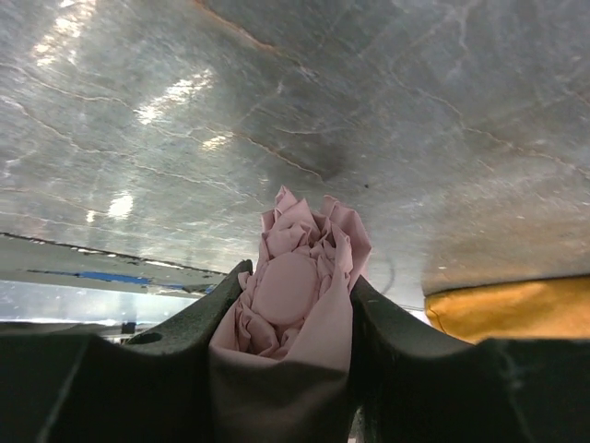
the spot at pixel (x=184, y=187) vs the spot at pixel (x=533, y=140) depth delta (cm) = 2.5
the spot at pixel (x=455, y=126) vs the spot at pixel (x=317, y=52) depth delta (cm) = 2.9
the spot at pixel (x=272, y=125) vs the spot at pixel (x=198, y=28) depth delta (cm) = 3.2
distance camera to the spot at pixel (x=71, y=120) (cm) = 9.4
